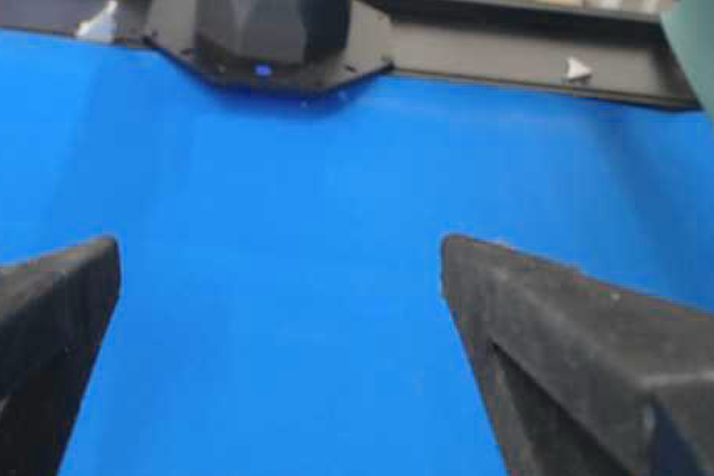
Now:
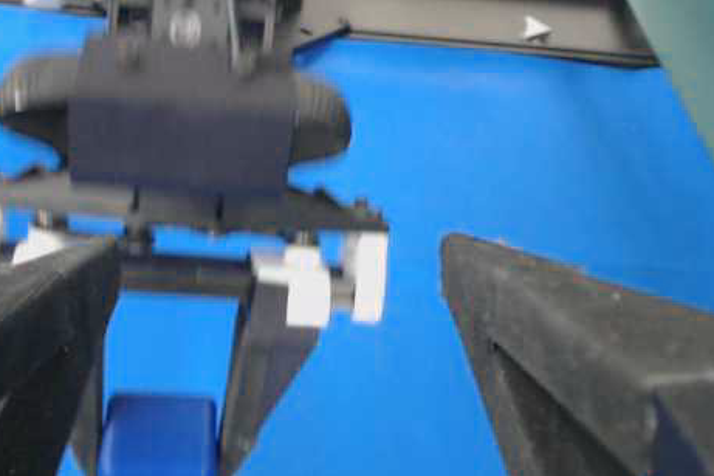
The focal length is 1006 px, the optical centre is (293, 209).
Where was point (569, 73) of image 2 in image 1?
[609, 115]
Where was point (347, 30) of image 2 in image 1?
[391, 67]
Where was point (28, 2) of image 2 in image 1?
[80, 34]
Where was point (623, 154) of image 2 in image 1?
[663, 196]
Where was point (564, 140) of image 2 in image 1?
[604, 180]
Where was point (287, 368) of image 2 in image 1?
moved
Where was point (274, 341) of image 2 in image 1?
moved
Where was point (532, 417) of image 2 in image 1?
on the gripper
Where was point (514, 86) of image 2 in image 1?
[555, 126]
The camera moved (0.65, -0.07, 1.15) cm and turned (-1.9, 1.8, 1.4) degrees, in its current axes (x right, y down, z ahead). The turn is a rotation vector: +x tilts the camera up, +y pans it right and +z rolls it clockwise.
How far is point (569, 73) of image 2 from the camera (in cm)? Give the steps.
In image 1: (609, 115)
Lens distortion: small
Without the rotation = (609, 115) rotated by (1.9, -1.8, -1.4) degrees = (573, 75)
Parallax in x = 573 - 569 = 4 px, too small to triangulate
Estimated depth ≈ 78.4 cm
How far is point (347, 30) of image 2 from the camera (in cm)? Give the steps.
In image 1: (391, 67)
Lens distortion: small
Without the rotation = (391, 67) rotated by (1.9, -1.8, -1.4) degrees = (356, 31)
Parallax in x = 356 - 347 = 9 px, too small to triangulate
Estimated depth ≈ 78.2 cm
